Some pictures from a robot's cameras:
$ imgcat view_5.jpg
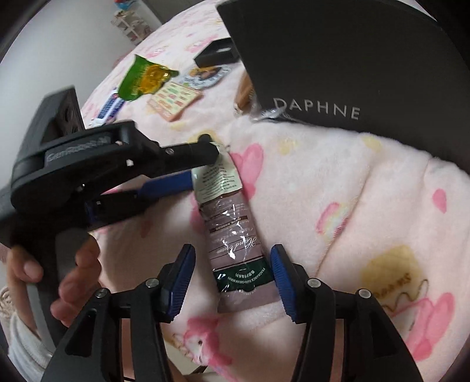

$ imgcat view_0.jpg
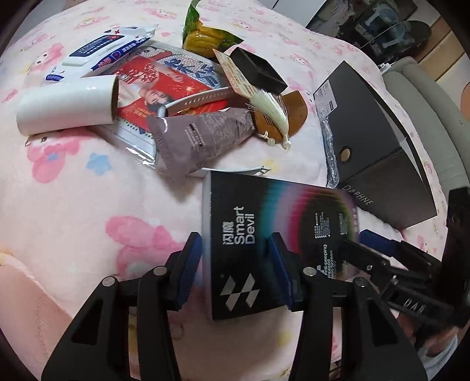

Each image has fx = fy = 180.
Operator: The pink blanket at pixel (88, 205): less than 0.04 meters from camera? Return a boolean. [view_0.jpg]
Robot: False
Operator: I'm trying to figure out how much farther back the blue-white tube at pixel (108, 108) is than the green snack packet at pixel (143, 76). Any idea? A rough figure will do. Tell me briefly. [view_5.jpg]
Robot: The blue-white tube at pixel (108, 108) is farther by 0.05 meters.
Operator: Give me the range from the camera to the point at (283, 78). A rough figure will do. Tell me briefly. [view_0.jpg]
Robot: Somewhere near 0.26 meters.
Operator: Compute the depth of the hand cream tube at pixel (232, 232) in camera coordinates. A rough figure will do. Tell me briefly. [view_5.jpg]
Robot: 0.12 meters from the camera.
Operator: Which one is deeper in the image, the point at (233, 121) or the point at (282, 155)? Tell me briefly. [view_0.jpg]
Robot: It's the point at (282, 155).
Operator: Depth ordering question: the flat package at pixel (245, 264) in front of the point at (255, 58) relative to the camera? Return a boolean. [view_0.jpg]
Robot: True
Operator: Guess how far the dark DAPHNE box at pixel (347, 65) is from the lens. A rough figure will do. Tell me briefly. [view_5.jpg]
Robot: Roughly 0.07 meters from the viewpoint.
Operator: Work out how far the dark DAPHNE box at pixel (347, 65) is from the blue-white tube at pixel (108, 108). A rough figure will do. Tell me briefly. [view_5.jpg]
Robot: Around 0.44 meters, point to point.
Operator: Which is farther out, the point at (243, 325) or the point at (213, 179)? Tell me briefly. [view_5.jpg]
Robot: It's the point at (213, 179).
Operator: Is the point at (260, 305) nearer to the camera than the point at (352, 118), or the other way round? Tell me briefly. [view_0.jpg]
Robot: That's the point at (260, 305).
